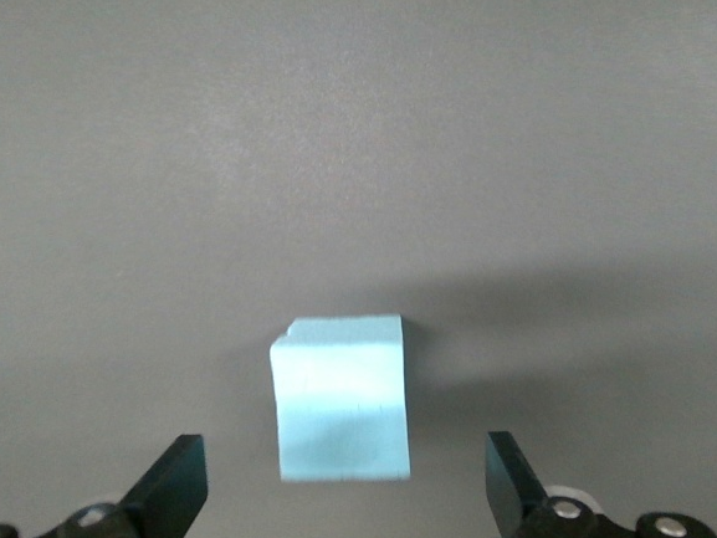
In the gripper's forward direction, the gap from the tips to the blue block at pixel (337,367) measures 0.04 m.
Getting the TCP in line with the blue block at pixel (337,367) takes 0.01 m left and 0.02 m up.
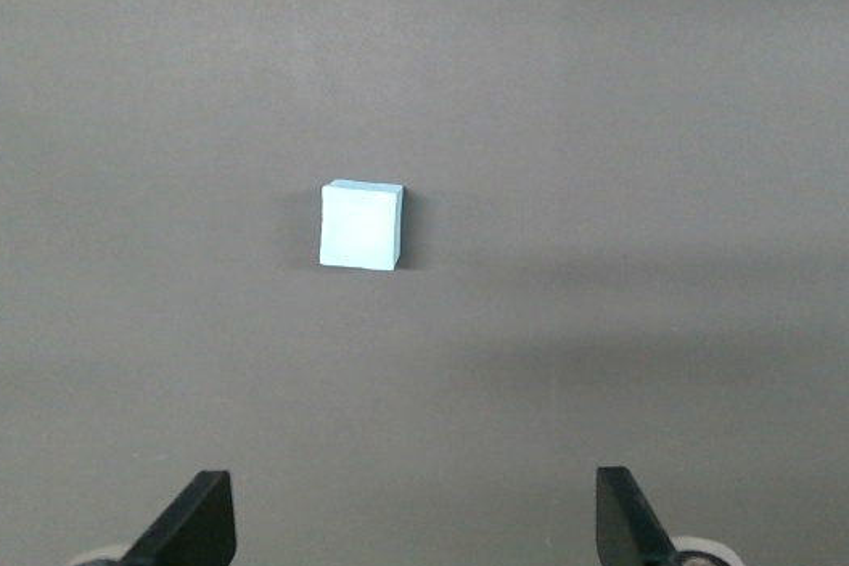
In the gripper's forward direction, the gap from the tips to the blue block at pixel (360,233) measures 0.33 m.
Getting the TCP in line with the blue block at pixel (360,233) takes 0.06 m left and 0.06 m up.
